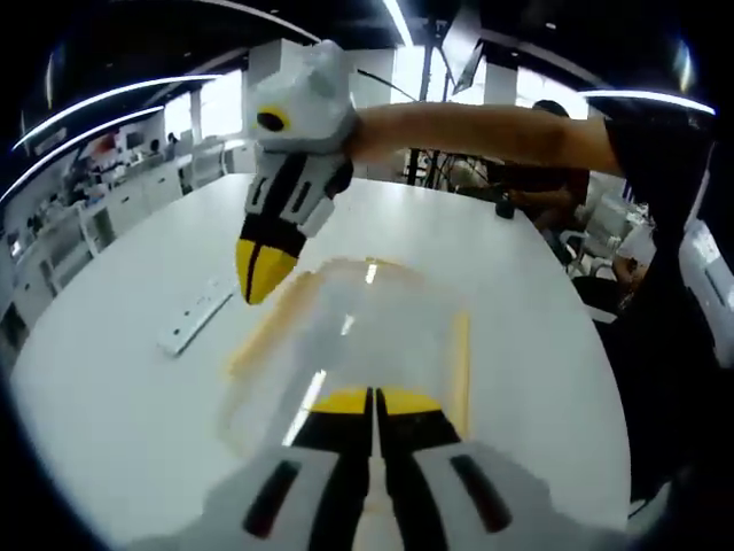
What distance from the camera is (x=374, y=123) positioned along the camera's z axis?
0.195 meters

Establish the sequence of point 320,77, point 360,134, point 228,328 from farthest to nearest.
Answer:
point 228,328 → point 360,134 → point 320,77

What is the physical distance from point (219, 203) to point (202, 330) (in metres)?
0.500

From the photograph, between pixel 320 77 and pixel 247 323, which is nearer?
pixel 320 77

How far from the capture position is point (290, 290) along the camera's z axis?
313 millimetres

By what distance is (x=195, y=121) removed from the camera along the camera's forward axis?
138.77 inches

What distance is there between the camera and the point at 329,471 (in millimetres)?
46

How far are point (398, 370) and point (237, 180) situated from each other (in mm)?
915

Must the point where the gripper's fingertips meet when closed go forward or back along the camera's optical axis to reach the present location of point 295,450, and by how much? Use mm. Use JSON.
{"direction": "back", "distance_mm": 71}

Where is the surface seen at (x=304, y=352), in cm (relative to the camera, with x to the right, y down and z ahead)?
(-7.0, 8.2, 23.8)

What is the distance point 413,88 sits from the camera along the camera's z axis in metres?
3.585

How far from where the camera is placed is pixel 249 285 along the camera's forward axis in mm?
171

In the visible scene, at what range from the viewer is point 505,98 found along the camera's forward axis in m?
3.348

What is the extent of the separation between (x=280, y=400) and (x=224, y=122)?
5.725 m

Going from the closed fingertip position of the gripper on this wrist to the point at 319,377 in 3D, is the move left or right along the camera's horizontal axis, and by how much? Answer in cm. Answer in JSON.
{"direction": "left", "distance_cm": 4.8}

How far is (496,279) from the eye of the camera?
36.3cm

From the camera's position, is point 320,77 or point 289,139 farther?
point 289,139

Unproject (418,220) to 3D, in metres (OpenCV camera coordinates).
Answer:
(0.104, -0.120, 0.523)

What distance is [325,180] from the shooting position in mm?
168

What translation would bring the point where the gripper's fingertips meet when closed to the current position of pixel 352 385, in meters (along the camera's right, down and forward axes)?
(-0.015, 0.053, 0.087)

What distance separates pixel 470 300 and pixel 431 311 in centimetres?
6.8

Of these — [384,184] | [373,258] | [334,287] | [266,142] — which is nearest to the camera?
[266,142]

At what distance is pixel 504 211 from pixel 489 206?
0.081m

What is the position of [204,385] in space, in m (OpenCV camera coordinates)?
(-0.171, 0.113, 0.186)

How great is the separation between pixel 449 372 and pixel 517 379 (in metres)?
0.085

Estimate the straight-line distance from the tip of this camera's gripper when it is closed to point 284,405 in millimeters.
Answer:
120

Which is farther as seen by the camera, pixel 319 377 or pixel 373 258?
pixel 373 258
